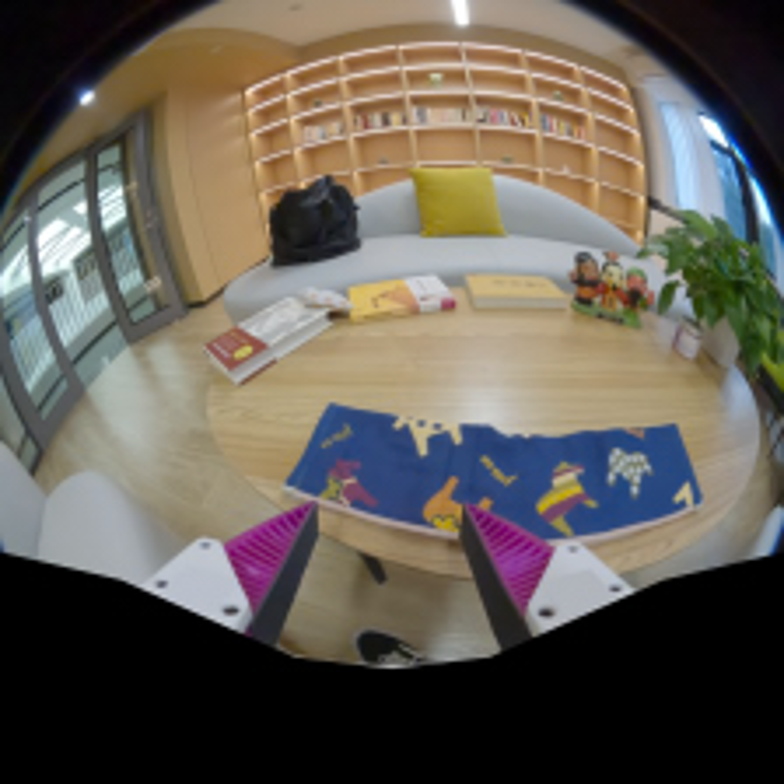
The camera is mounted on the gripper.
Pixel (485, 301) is 0.6 inches above the table.
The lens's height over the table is 10.2 inches.
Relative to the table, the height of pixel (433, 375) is 0.0 inches.
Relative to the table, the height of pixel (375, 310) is 0.8 inches.
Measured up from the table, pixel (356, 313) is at 0.8 inches.
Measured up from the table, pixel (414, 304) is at 0.9 inches.
